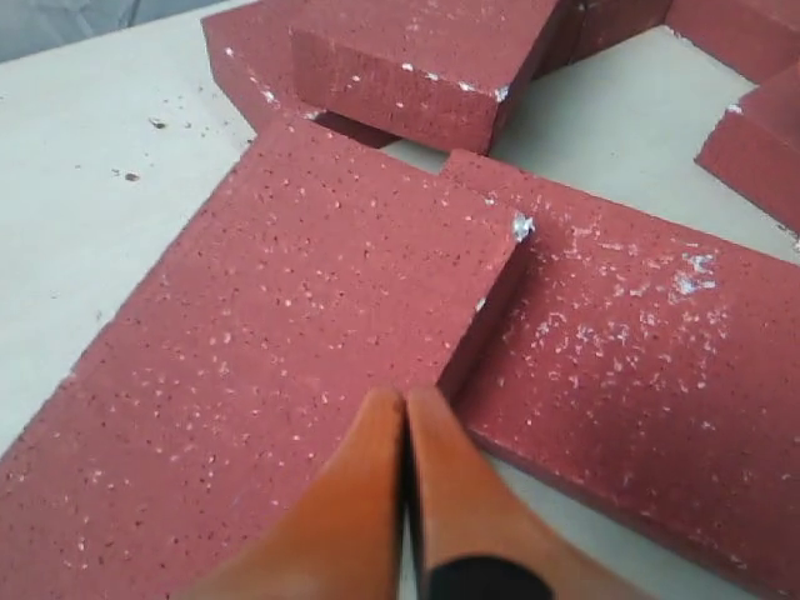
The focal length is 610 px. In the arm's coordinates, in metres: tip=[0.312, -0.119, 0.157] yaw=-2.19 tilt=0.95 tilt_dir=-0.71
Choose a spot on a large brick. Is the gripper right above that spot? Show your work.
Large brick: pixel (751, 150)
Where the gripper would land: (349, 568)
Gap right in the image ≈ 0.230 m
Gap up in the image ≈ 0.230 m
Image right, in the arm's axes = (cos(yaw), sin(yaw)) = (cos(-2.19), sin(-2.19)) = (-0.580, -0.814)
Image up, in the arm's axes = (-sin(yaw), cos(yaw)) = (0.814, -0.580)
Move = gap right · image right + gap up · image up = 0.230 · (-0.580, -0.814) + 0.230 · (0.814, -0.580) = (0.054, -0.321) m
Goal = tip + move = (0.312, -0.119) + (0.054, -0.321) = (0.366, -0.440) m
Distance to move = √(0.054² + (-0.321)²) = 0.326 m
Lined up (within 0.02 m)? 0.326 ≥ 0.02, so no
